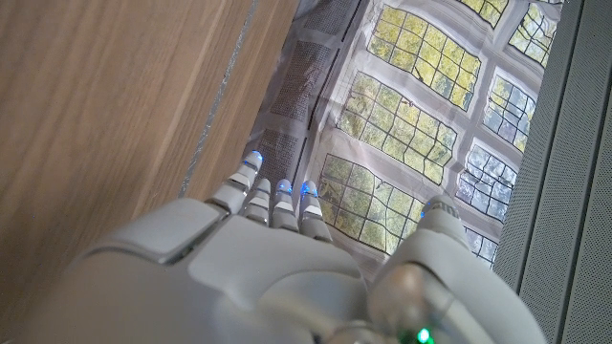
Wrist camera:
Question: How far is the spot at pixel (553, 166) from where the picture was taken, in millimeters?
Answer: Maybe 1222 millimeters.

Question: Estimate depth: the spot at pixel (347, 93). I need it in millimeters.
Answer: It's about 549 millimeters away.

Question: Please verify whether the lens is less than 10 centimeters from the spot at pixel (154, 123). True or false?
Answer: False.

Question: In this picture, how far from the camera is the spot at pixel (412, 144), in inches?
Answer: Roughly 22.9 inches.

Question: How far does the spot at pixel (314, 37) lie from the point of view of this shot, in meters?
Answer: Close to 0.580 meters.

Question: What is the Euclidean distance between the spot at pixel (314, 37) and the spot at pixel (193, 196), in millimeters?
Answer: About 491 millimeters, straight-line.

